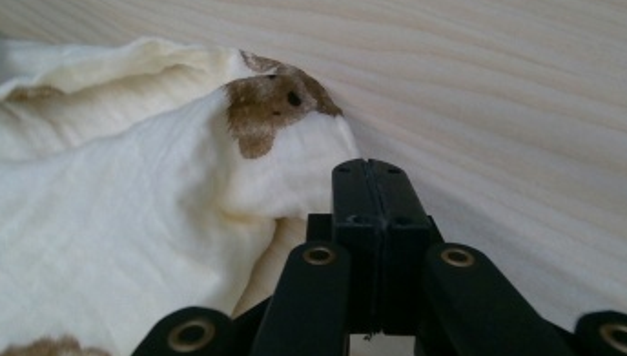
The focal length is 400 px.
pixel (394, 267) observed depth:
0.075 metres.
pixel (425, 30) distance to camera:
0.154 metres.
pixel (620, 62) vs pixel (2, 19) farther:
Pixel (2, 19).
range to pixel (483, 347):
0.050 metres.
